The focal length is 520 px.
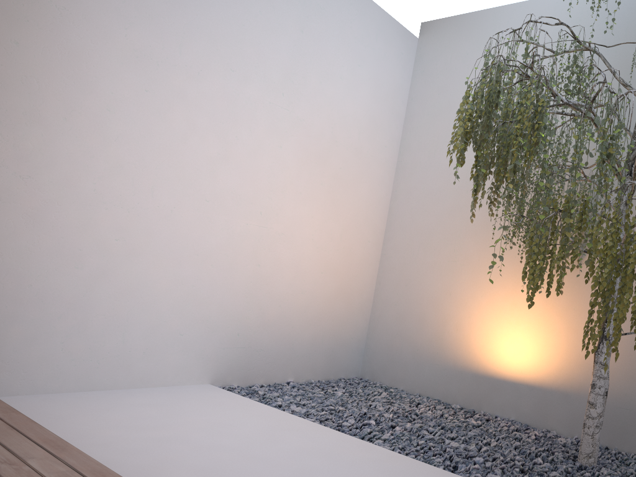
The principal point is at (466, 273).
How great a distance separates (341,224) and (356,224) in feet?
0.59

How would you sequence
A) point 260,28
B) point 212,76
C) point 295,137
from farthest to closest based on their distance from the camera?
point 295,137 → point 260,28 → point 212,76

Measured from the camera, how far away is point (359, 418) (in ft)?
10.8

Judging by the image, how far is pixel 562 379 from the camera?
378 cm

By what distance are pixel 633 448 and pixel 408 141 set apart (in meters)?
3.25

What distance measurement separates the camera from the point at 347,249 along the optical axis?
4.49m

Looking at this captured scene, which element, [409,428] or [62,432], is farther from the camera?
[409,428]

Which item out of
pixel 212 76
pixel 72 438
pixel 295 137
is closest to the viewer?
pixel 72 438

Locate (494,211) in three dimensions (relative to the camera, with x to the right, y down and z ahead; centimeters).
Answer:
(23, -51, 427)

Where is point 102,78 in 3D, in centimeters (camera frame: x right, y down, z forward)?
(-199, -106, 283)

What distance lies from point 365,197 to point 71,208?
87.1 inches

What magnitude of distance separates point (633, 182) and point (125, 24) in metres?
2.88

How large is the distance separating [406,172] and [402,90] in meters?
0.77

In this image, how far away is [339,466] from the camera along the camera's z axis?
2342mm

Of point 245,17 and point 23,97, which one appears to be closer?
point 23,97

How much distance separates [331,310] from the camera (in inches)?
174

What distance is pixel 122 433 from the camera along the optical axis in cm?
235

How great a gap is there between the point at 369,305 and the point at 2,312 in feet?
8.64

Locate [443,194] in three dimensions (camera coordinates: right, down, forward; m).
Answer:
(-0.20, -0.70, 4.56)

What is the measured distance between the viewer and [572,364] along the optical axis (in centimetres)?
375

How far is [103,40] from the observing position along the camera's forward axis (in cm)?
282

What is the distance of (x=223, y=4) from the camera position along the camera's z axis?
3347 millimetres
